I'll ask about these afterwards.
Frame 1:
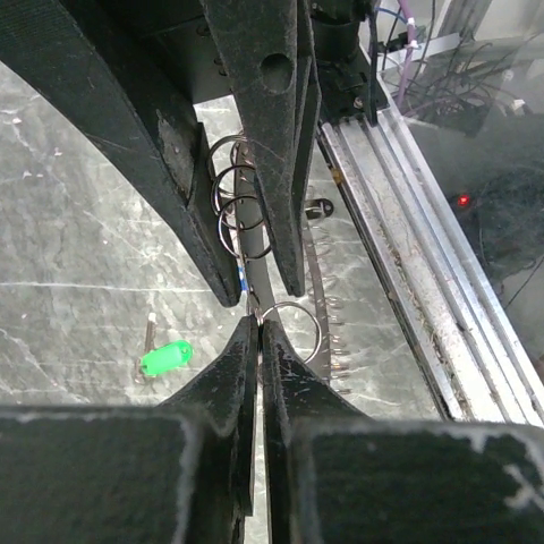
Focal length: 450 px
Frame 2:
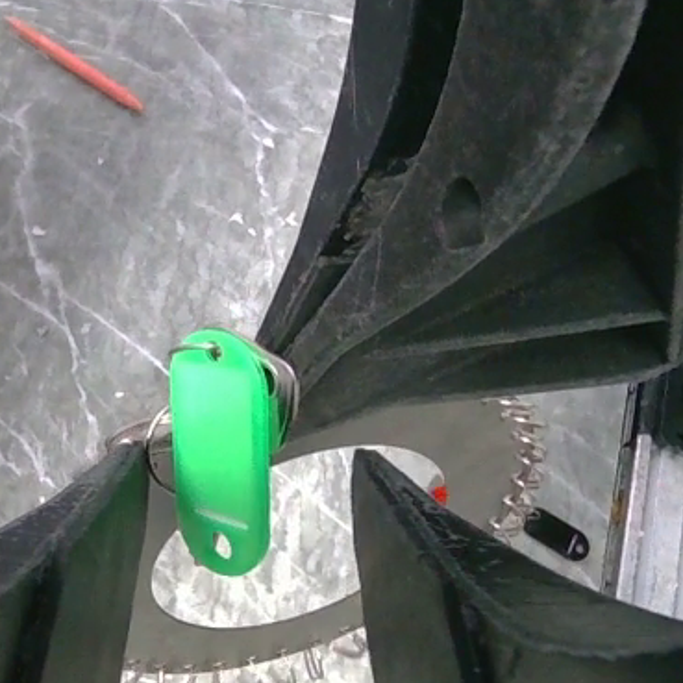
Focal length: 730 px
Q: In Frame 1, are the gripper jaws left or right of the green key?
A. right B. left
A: A
